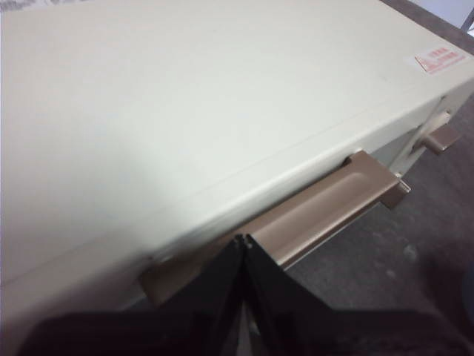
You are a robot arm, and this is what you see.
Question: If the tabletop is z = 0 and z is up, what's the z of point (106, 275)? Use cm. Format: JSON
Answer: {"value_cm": 0.0}

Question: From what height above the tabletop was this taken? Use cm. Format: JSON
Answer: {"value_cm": 11.5}

